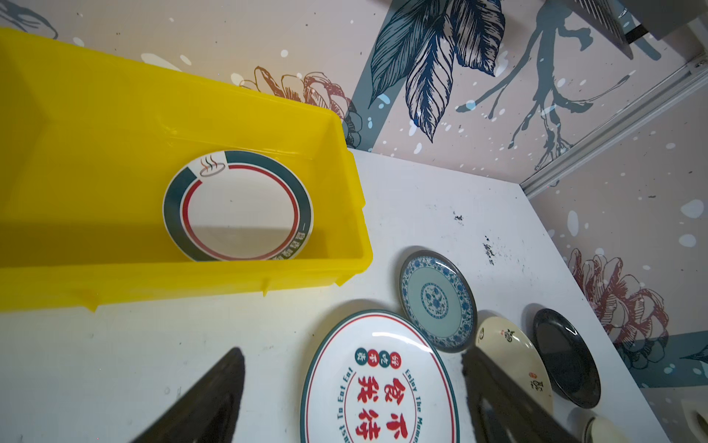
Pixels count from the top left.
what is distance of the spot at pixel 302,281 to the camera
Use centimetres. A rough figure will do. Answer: 30
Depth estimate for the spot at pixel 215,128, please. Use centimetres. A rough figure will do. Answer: 36
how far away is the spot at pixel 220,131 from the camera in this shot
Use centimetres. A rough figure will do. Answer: 36
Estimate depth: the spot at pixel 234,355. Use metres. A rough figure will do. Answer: 0.09
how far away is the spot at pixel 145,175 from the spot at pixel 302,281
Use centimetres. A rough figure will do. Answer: 24
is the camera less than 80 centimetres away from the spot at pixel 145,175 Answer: yep
